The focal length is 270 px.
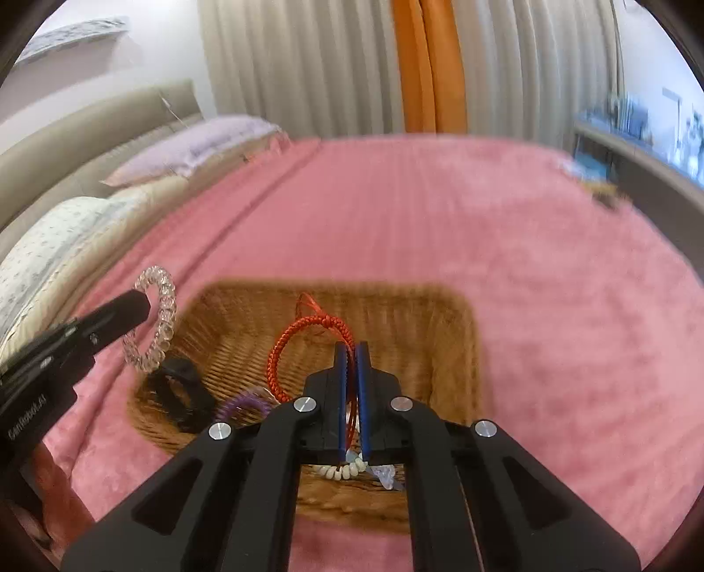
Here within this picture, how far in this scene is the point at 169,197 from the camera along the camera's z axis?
1.862 ft

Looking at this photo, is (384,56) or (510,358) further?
(384,56)

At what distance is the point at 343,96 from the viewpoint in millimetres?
1442

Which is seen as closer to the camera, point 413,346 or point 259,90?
point 413,346

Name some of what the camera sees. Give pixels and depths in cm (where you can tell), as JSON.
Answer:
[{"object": "black band", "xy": [183, 392]}, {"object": "wicker basket", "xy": [445, 335], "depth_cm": 21.6}, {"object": "red cord bracelet", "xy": [304, 348]}]

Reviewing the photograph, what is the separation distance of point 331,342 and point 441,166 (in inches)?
25.03

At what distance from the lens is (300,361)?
25.4cm

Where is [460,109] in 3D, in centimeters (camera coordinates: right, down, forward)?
(70.2, -113.4, 136.6)

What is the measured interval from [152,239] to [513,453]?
0.69m

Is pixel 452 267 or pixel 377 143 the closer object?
pixel 452 267

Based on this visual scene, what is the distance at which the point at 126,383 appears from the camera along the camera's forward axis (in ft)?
0.81

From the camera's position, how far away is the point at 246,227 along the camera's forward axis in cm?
52.3

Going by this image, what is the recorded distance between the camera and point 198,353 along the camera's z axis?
0.838 feet

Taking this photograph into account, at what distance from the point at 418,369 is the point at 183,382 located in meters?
0.20

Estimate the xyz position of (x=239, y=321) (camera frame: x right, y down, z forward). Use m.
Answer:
(-0.127, 0.040, 0.290)

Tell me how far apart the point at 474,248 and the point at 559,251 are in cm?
15.1

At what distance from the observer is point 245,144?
900mm

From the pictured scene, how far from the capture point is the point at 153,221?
1.725ft
